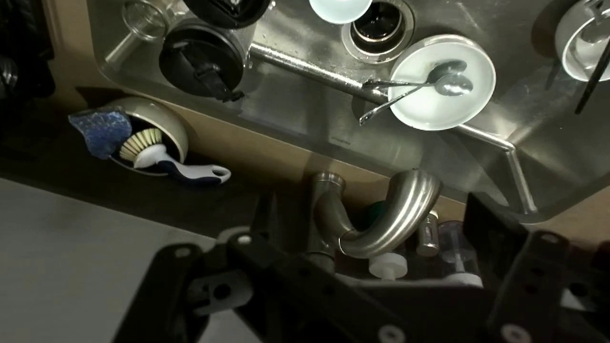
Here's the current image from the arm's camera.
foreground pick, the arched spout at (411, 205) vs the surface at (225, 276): The surface at (225, 276)
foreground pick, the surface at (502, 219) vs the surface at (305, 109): The surface at (502, 219)
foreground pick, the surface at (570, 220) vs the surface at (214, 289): The surface at (214, 289)
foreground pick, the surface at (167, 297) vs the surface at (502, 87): The surface at (167, 297)
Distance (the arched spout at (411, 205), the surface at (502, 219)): 194 mm
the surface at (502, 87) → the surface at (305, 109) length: 355 mm
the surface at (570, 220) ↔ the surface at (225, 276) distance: 690 mm
